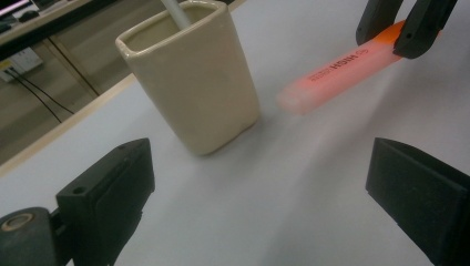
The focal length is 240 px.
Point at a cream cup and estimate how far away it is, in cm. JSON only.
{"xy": [194, 78], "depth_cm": 17.0}
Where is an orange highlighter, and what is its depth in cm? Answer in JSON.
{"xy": [337, 69], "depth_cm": 14.9}
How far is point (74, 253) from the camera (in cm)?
6.1
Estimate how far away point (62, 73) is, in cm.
123.1
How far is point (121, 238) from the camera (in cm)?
7.0
